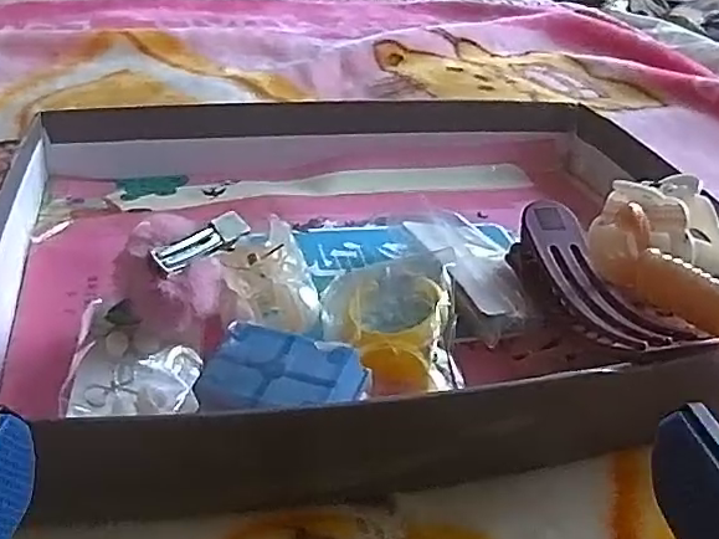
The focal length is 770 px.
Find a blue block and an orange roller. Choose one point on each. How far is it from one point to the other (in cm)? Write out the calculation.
Blue block: pixel (281, 370), depth ≈ 21.2 cm
Orange roller: pixel (700, 296), depth ≈ 22.9 cm
Offset in the image plane ≈ 13.5 cm
Depth offset = 22.9 - 21.2 = 1.7 cm
Straight-line distance = √(offset in the image plane² + depth offset²) = √(13.5² + 1.7²) = 13.6 cm
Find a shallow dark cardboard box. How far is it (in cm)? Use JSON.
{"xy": [378, 447], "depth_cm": 19.6}
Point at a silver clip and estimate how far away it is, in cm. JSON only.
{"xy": [200, 242], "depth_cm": 24.6}
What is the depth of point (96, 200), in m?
0.355
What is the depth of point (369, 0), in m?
0.797
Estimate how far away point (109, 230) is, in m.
0.331
